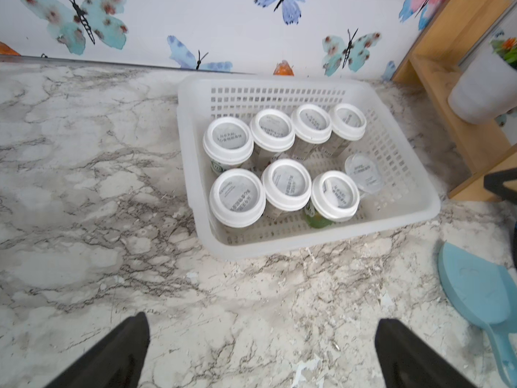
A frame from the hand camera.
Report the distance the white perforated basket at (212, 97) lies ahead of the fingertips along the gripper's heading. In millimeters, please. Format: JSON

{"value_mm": 341}

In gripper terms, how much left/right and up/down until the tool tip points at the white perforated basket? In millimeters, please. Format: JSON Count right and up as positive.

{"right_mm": -75, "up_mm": 37}

